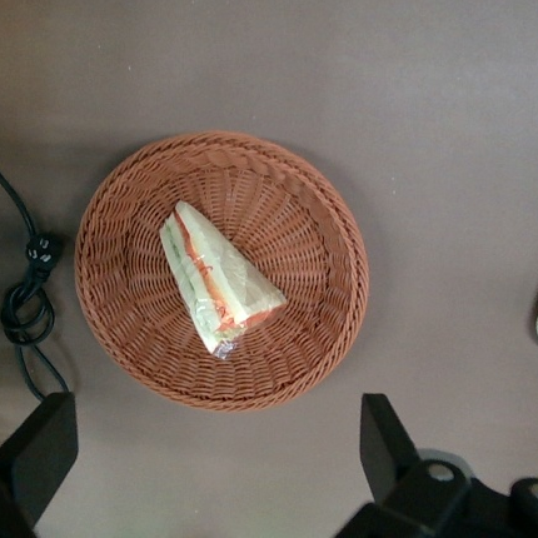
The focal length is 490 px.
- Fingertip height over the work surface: 361 mm.
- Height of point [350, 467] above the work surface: 0 mm.
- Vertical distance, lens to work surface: 501 mm.
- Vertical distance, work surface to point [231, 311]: 126 mm.
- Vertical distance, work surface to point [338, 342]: 59 mm.
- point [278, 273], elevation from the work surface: 18 mm.
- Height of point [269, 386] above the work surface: 46 mm.
